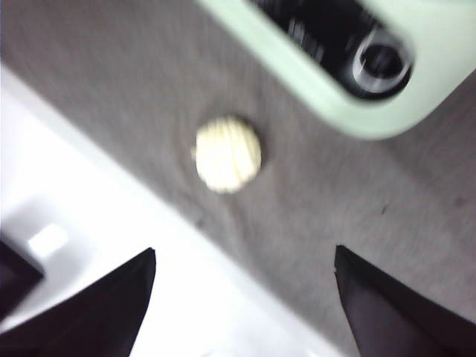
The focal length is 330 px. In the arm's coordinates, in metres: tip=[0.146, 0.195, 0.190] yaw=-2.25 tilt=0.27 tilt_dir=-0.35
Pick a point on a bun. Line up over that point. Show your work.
Bun: at (228, 154)
Going straight down, the gripper lands at: (261, 189)
Error right in the image ≈ -0.025 m
Error up in the image ≈ 0.033 m
Image right, in the arm's axes = (cos(yaw), sin(yaw)) = (cos(-2.25), sin(-2.25)) = (-0.628, -0.778)
Image up, in the arm's axes = (-sin(yaw), cos(yaw)) = (0.778, -0.628)
Move = error right · image right + error up · image up = -0.025 · (-0.628, -0.778) + 0.033 · (0.778, -0.628) = (0.041, -0.001) m
Target = tip + move = (0.146, 0.195) + (0.041, -0.001) = (0.187, 0.194) m
Distance to move = √(0.041² + (-0.001)²) = 0.041 m
Already lined up (within 0.02 m)? 0.041 ≥ 0.02, so no
